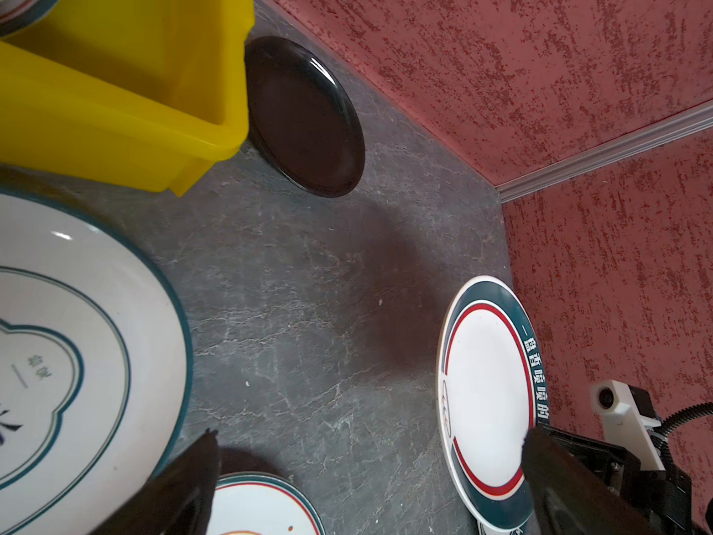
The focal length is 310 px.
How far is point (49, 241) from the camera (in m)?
0.16
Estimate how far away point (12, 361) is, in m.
0.15
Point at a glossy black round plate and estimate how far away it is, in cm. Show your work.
Location: (306, 119)
Endpoints: (301, 46), (309, 191)
Apparent size = √((309 − 301)² + (191 − 46)²) = 145 px
Real size ≈ 14.6 cm
Distance = focal length × real size ÷ apparent size = 310 × 14.6 ÷ 145 = 31.2 cm
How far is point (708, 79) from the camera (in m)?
0.50
